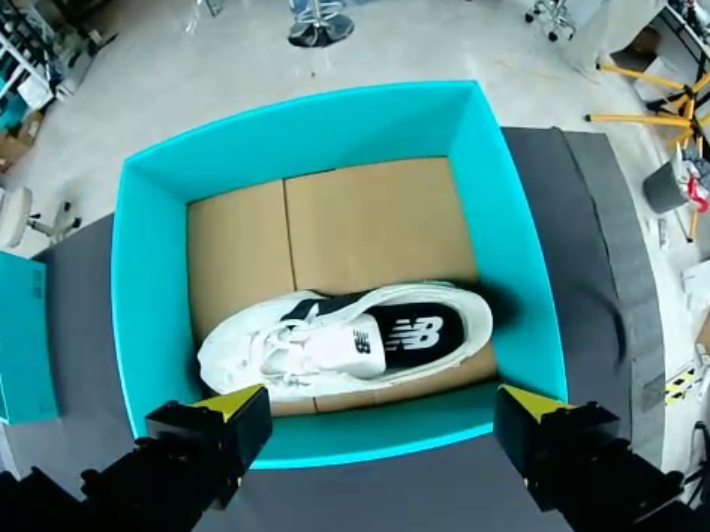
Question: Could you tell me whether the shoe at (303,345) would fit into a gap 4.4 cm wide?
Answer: no

